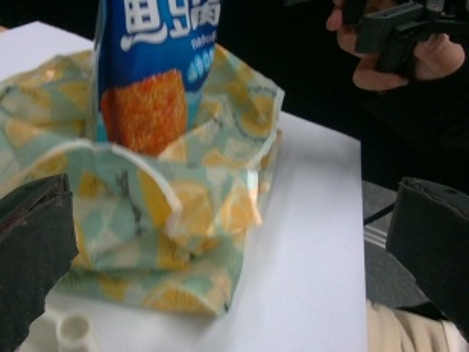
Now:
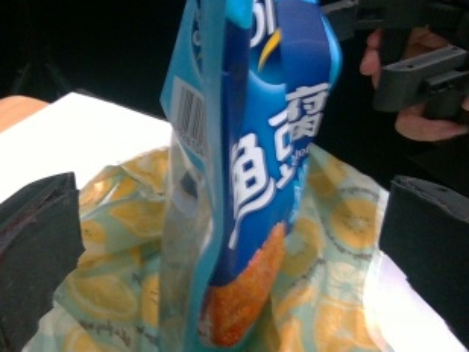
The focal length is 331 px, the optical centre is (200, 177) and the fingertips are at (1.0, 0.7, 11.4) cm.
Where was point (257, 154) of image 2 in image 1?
out of view
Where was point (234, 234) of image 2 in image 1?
[126, 41]
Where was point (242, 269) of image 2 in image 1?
[137, 81]
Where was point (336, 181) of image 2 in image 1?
[245, 83]
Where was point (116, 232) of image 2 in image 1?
[60, 103]
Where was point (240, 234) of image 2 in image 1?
[133, 50]
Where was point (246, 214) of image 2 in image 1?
[140, 41]
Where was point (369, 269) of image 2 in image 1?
[263, 147]
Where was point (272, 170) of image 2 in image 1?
[165, 17]
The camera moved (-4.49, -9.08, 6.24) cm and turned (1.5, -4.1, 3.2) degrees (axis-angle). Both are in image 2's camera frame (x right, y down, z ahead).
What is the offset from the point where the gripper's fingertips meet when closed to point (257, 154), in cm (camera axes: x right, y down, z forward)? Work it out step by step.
Same point in image 1: out of view, so can't triangulate
Estimated depth ≈ 13.9 cm
Right of the camera = (x - centre x) * depth / focal length = (257 - 200) * 13.9 / 331 = 2.4 cm
Down from the camera = (y - centre y) * depth / focal length = (154 - 177) * 13.9 / 331 = -1.0 cm
From the fingertips = (right, down, depth) - fingertips = (2.4, -1.0, 13.9) - (1.0, 0.7, 11.4) = (1.4, -1.7, 2.5) cm
Is that point where the fingertips would close? no
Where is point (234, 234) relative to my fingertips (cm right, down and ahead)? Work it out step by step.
Same point in image 1: (126, 41)
Lens distortion: small
With the camera's turn undone = (126, 41) rotated by (-1.5, 4.1, -3.2) degrees = (144, 56)
Shift in y = 56 - 234 = -178 px
Pixels from centre = 56 - 177 = -121 px
Depth = (focal length * move down - pixels from centre * move ahead) / shift = (331 * (-9.08) - (-121) * 6.24) / (-178) = (-3005.48 - (-755.04)) / (-178) = -2250.44 / (-178) = 12.6 cm
Right of the camera = (x - centre x) * depth / focal length = (234 - 200) * 12.6 / 331 = 1.3 cm
Down from the camera = (y - centre y) * depth / focal length = (234 - 177) * 12.6 / 331 = 2.2 cm
From the fingertips = (right, down, depth) - fingertips = (1.3, 2.2, 12.6) - (1.0, 0.7, 11.4) = (0.3, 1.5, 1.2) cm
Is that point where the fingertips would close? maybe
